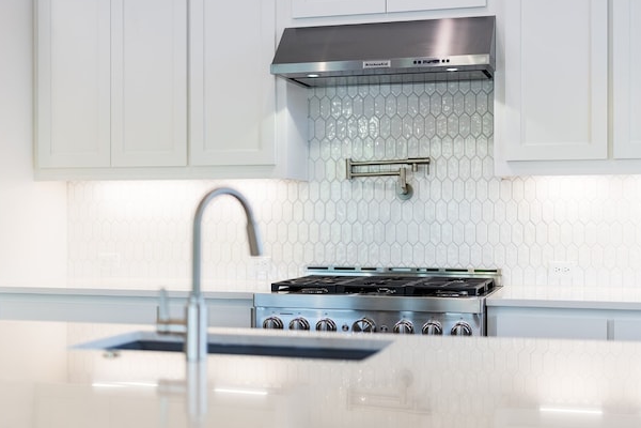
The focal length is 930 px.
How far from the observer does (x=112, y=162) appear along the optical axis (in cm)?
443

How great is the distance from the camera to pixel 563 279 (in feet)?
13.8

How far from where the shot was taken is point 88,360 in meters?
2.06

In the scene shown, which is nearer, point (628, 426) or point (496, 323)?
point (628, 426)

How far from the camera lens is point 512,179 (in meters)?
4.29

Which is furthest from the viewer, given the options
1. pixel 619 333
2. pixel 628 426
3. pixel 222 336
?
pixel 619 333

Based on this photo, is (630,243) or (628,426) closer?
(628,426)

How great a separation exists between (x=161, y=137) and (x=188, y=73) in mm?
326

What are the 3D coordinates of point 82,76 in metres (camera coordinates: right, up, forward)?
(-1.16, 0.67, 4.50)

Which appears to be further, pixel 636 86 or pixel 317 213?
pixel 317 213

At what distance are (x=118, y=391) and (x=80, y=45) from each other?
3142 mm

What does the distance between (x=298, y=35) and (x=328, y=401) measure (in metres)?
2.78

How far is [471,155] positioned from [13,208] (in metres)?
2.21

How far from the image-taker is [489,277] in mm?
4295

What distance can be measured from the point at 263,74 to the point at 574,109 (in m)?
1.37

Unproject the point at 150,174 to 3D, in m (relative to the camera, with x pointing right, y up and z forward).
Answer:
(-0.81, 0.19, 4.39)

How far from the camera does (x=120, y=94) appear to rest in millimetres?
4427

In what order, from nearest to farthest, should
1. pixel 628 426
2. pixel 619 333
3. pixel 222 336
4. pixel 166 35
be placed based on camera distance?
pixel 628 426
pixel 222 336
pixel 619 333
pixel 166 35

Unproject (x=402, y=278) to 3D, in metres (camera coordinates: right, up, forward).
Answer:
(0.38, -0.30, 4.34)

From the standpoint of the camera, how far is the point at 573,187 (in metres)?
4.20

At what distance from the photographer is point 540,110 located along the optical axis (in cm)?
386

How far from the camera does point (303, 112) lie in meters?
4.48

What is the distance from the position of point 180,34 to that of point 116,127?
1.77 ft
